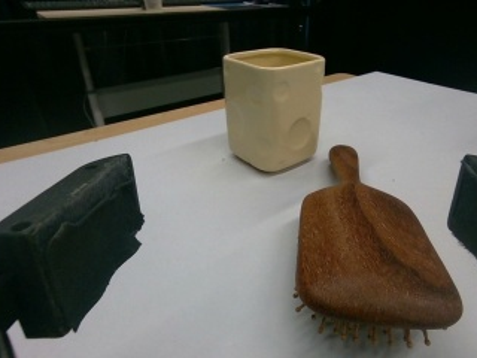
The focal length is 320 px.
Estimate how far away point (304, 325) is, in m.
0.192
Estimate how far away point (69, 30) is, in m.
0.939
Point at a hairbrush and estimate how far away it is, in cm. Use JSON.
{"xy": [370, 252], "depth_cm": 17.5}
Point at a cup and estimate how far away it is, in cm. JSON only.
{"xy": [273, 106], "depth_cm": 29.6}
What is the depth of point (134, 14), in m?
1.037
